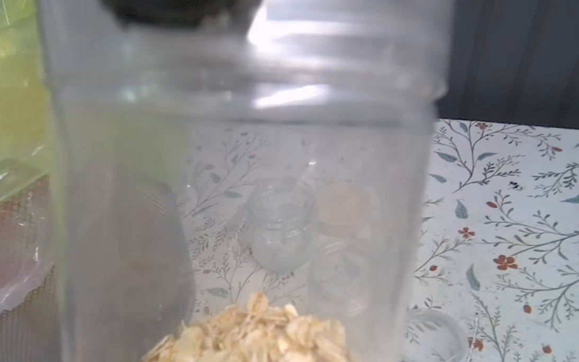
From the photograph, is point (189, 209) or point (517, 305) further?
point (517, 305)

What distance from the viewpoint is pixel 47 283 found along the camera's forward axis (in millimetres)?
198

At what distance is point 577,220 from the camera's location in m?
0.427

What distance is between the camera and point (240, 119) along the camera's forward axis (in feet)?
0.273

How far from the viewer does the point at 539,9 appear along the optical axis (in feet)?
1.761

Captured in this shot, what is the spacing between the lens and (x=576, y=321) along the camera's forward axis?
33.8 centimetres

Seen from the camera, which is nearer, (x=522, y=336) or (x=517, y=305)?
(x=522, y=336)

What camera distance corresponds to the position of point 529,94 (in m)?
0.590

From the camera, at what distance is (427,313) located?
0.347 meters

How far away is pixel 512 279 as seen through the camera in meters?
0.375

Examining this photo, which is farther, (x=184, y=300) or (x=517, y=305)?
(x=517, y=305)

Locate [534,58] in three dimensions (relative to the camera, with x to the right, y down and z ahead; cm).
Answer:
(31.3, -14.5, 56.5)

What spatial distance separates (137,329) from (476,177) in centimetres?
50.5

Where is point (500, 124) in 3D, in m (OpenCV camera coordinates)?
(0.287, -0.068, 0.580)

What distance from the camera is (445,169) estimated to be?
1.682 ft

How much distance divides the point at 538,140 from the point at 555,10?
14.5 cm

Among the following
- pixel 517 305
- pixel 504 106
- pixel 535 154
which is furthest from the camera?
pixel 504 106

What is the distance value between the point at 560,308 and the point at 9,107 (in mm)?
435

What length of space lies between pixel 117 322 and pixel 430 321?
0.336 metres

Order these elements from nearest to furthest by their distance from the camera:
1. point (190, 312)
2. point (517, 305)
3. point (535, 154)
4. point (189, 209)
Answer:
1. point (190, 312)
2. point (189, 209)
3. point (517, 305)
4. point (535, 154)

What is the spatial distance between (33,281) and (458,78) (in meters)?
0.614

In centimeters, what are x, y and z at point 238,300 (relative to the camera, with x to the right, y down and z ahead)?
(-1.3, 2.9, 8.8)

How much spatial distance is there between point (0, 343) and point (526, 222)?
1.659 feet
